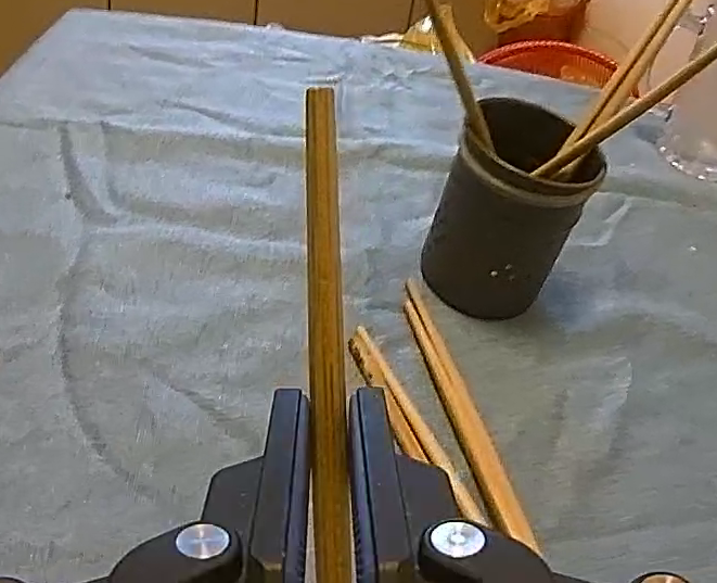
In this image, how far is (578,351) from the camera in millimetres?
372

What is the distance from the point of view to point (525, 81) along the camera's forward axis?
62.9cm

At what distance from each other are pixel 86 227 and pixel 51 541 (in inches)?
7.78

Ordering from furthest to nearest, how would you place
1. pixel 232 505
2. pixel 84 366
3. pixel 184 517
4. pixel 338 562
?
pixel 84 366 > pixel 184 517 > pixel 338 562 > pixel 232 505

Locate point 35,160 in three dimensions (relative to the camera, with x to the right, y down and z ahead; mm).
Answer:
(-217, -85, 405)

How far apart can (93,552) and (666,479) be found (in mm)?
274

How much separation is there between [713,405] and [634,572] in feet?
0.436

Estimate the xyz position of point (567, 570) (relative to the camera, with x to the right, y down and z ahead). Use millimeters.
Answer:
(93, 125, 269)

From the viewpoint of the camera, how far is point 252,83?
1.733 feet

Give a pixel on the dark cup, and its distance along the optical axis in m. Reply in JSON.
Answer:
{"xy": [510, 217], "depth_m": 0.329}

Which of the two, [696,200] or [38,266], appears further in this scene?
[696,200]

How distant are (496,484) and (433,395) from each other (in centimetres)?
6.0

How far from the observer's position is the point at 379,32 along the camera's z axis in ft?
4.987

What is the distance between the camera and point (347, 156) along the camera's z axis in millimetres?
470

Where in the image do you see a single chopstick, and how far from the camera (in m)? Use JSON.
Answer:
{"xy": [327, 271], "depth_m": 0.124}

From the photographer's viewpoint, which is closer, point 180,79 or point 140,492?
point 140,492

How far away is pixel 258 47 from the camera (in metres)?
0.583

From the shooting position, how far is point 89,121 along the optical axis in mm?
446

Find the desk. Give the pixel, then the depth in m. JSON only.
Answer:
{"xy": [10, 329], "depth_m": 0.306}

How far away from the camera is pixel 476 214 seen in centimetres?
33.9
